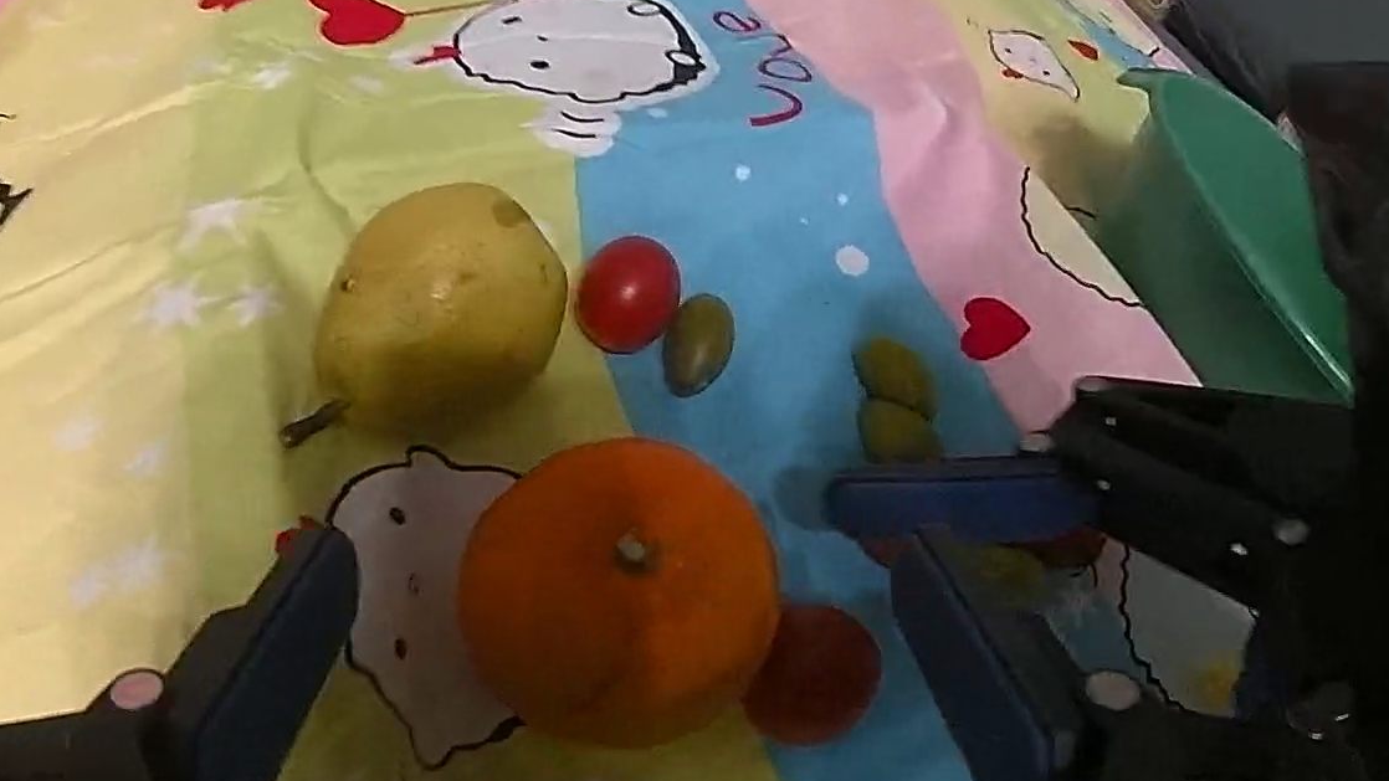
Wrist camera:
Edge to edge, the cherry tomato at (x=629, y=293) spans 0.03m.
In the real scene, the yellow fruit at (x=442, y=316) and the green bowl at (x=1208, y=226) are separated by 0.24m, point to point.
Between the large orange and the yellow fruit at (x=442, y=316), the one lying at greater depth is the yellow fruit.
